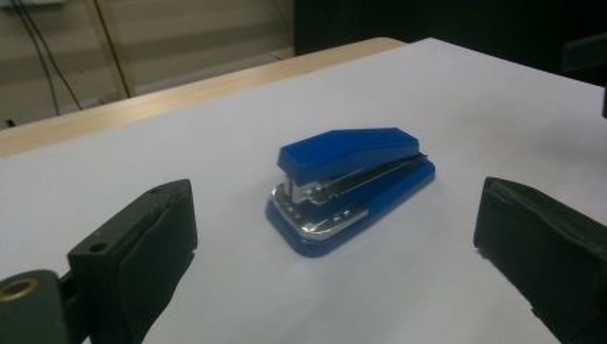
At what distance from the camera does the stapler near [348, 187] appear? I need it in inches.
Its depth is about 8.0 inches.
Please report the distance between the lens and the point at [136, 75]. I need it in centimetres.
About 127.9 centimetres.
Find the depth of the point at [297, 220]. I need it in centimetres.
Approximately 19.0 centimetres.
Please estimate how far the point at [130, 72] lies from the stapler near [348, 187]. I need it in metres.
Roughly 1.353 metres.
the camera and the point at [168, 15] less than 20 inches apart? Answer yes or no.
no
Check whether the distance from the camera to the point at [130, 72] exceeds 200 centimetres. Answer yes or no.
no
